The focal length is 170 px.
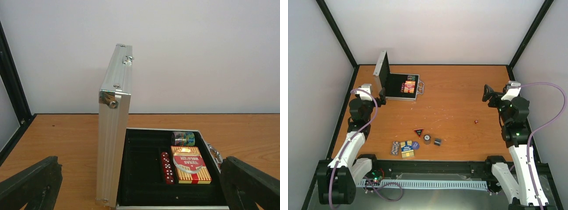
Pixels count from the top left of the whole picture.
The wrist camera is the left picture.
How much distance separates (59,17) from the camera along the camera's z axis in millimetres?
414

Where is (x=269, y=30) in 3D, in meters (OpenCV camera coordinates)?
(0.371, -0.214, 0.480)

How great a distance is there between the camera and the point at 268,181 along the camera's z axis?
64 mm

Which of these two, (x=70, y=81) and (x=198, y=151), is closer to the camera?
(x=198, y=151)

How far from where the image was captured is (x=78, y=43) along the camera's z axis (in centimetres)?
45.1

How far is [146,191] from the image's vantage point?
29.2cm

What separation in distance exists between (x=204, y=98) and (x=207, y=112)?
0.226 ft

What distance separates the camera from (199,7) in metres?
0.43

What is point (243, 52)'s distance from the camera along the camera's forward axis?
0.51 meters

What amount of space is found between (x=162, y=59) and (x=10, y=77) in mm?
421

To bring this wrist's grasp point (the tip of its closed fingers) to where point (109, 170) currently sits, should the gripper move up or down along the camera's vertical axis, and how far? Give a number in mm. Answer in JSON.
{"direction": "down", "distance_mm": 51}

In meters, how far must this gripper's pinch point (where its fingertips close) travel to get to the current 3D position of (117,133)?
0.10

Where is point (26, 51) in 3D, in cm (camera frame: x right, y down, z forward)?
(-29.6, -14.3, 44.8)

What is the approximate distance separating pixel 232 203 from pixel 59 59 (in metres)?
0.50

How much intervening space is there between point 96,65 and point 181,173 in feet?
1.16

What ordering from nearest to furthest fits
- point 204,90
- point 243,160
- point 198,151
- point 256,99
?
point 198,151 → point 243,160 → point 204,90 → point 256,99

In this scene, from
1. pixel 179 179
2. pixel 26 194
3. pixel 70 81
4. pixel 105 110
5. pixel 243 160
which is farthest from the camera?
pixel 70 81

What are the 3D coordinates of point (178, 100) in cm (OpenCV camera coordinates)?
(13.4, -1.7, 57.9)

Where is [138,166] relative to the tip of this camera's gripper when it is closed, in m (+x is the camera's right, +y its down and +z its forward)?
(-0.002, 0.100, 0.279)

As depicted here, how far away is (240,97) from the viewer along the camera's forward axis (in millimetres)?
598

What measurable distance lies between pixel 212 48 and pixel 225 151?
288 millimetres

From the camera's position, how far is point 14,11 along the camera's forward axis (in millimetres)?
400

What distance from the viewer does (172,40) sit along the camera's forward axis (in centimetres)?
46.9

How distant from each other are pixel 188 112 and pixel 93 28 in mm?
410

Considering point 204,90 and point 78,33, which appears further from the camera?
point 204,90

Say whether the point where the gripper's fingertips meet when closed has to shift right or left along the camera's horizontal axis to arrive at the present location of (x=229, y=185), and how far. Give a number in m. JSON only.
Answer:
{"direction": "right", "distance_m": 0.044}

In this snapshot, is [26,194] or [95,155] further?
[95,155]
